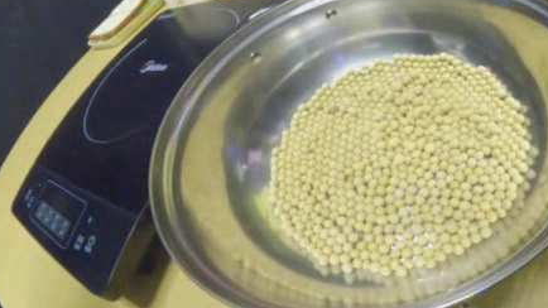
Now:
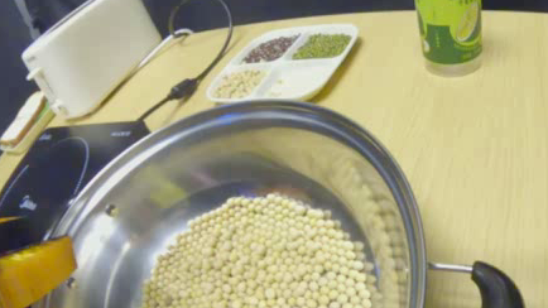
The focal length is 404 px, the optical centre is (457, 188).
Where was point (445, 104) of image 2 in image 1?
out of view
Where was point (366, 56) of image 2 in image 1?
out of view
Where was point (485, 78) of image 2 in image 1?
out of view
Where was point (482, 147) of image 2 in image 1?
out of view
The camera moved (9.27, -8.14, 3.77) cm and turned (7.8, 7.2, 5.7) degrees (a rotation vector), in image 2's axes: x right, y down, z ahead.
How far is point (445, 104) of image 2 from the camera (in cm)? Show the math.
In image 1: out of view, so can't triangulate
Estimated depth ≈ 36.7 cm
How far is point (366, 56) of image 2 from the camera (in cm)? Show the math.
In image 1: out of view, so can't triangulate
Estimated depth ≈ 43.4 cm
